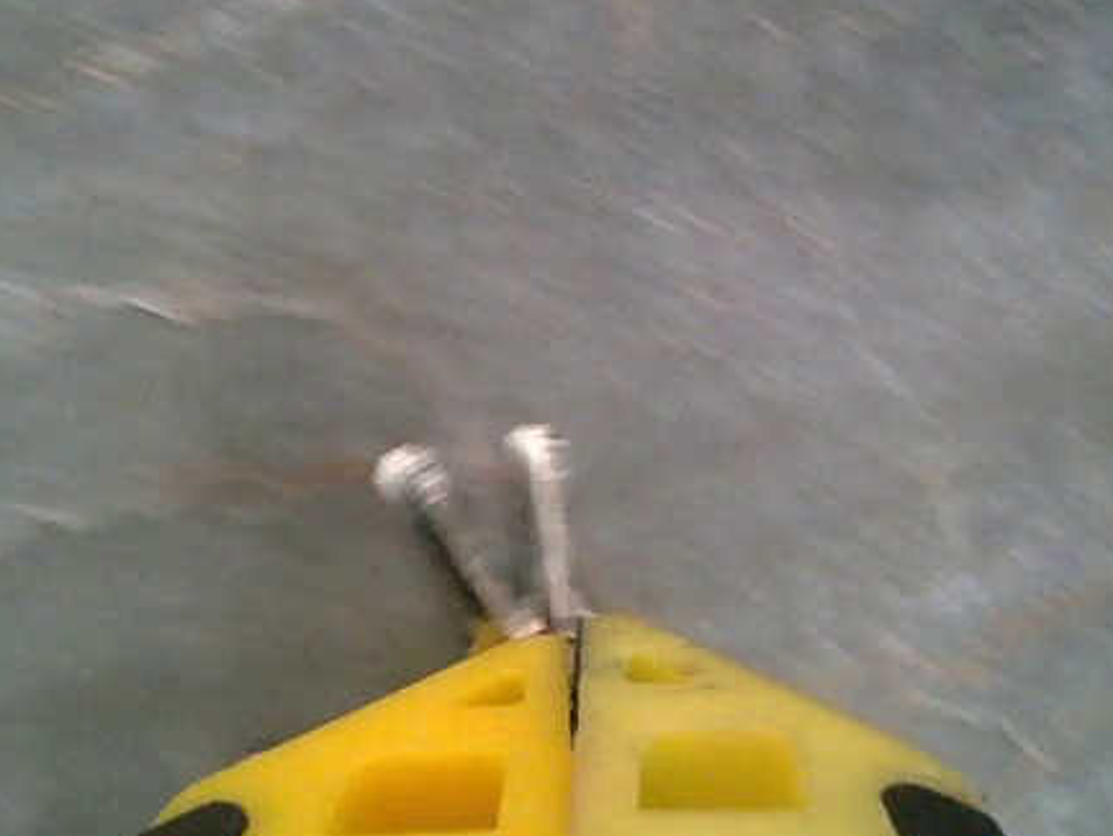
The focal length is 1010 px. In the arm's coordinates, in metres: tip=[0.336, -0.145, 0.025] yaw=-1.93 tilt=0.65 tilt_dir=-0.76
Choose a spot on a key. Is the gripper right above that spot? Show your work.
Key: at (546, 518)
Going straight down, the gripper lands at: (555, 646)
Error right in the image ≈ -0.001 m
Error up in the image ≈ 0.014 m
Image right, in the arm's axes = (cos(yaw), sin(yaw)) = (cos(-1.93), sin(-1.93)) = (-0.352, -0.936)
Image up, in the arm's axes = (-sin(yaw), cos(yaw)) = (0.936, -0.352)
Move = error right × image right + error up × image up = -0.001 × (-0.352, -0.936) + 0.014 × (0.936, -0.352) = (0.013, -0.004) m
Goal = tip + move = (0.336, -0.145) + (0.013, -0.004) = (0.349, -0.149) m
Length of the move = √(0.013² + (-0.004)²) = 0.014 m
Lined up (within 0.02 m)? 0.014 < 0.02, so yes
